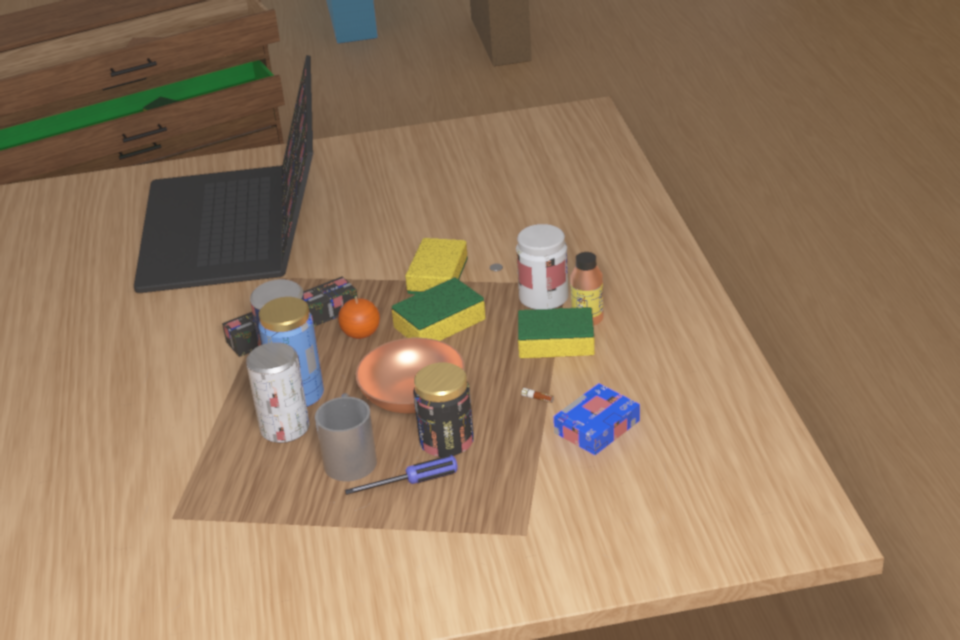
how far apart the jar at (x=443, y=409) and the screwdriver at (x=416, y=473)
Use meters. Format: JSON
Answer: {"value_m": 0.09}
camera to the screwdriver at (x=416, y=473) distance pls
Use meters. Format: JSON
Answer: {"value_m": 1.79}
Looking at this photo, what's the depth of the mug at (x=346, y=438), in meters? Format: JSON
Answer: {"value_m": 1.78}
How far does the spot at pixel (x=831, y=567) lie from the point of view of this shot, in meters? Format: JSON
Answer: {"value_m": 1.64}
For my depth test, please say which of the spot at pixel (x=909, y=430) and the jar at (x=443, y=409) is the farther object. Format: JSON
Answer: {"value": "spot at pixel (x=909, y=430)"}
Depth check: which is nearer the camera, the box at (x=596, y=418) or the spot at pixel (x=831, y=236)? Format: JSON
Answer: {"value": "box at (x=596, y=418)"}
